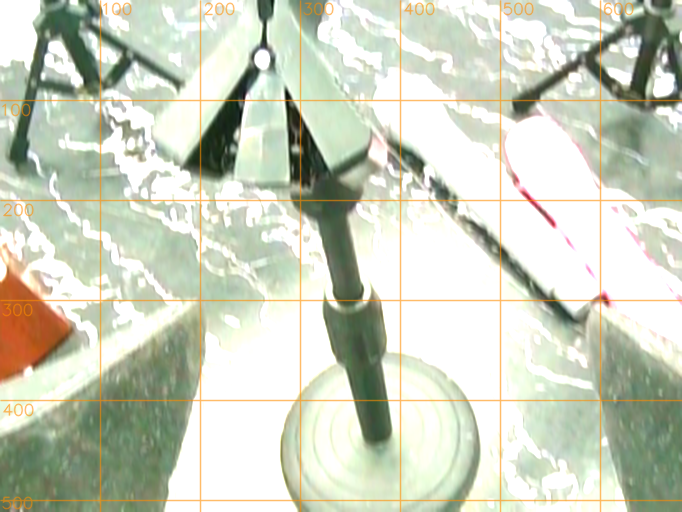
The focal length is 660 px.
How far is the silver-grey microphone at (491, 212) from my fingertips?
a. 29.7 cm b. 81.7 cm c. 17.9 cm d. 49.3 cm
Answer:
a
